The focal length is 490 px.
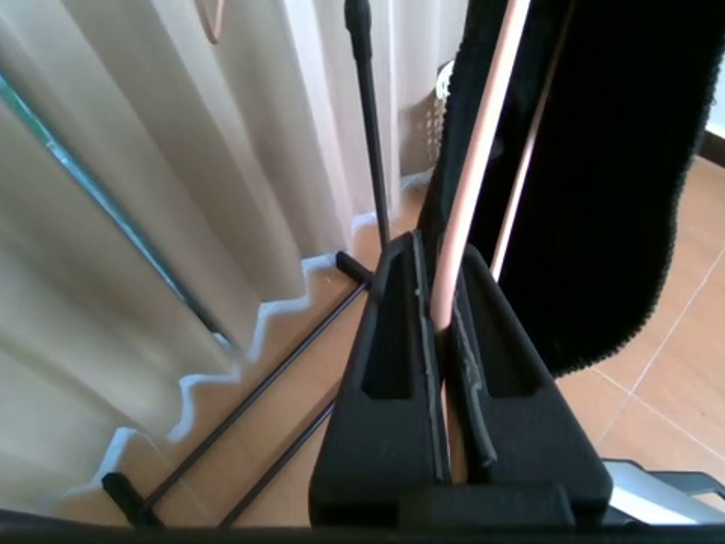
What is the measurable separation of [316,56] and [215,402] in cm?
84.1

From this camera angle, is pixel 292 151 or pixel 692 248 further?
pixel 692 248

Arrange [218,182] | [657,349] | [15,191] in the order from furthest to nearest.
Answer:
[657,349] > [218,182] > [15,191]

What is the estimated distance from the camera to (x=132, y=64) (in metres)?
0.706

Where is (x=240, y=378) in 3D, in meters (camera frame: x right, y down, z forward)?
(-0.307, 0.270, 1.268)

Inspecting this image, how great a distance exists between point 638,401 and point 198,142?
3.502 feet

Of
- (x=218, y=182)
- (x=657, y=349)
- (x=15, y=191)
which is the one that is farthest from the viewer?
(x=657, y=349)

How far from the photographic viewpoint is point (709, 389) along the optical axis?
3.523 ft

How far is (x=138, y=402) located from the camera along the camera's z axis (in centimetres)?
107.3

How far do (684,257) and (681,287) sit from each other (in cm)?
9.9

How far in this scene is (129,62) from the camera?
2.304 feet

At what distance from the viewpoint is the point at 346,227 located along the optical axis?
4.345 ft

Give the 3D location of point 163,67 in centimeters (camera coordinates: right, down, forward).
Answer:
(-28.5, -29.5, 72.5)

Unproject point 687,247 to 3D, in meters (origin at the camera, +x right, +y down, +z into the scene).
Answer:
(0.879, -0.067, 1.274)

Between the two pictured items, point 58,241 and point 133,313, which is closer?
point 58,241

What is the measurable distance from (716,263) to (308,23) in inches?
45.92

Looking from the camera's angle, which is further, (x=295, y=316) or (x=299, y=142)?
(x=295, y=316)

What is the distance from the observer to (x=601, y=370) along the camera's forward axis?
113.3cm

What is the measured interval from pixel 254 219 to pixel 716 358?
110.7cm

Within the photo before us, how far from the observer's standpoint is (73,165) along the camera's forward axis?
0.712m

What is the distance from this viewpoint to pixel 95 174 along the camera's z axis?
729 mm

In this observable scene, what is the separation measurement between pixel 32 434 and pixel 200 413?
356mm

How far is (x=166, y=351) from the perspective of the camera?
44.48 inches
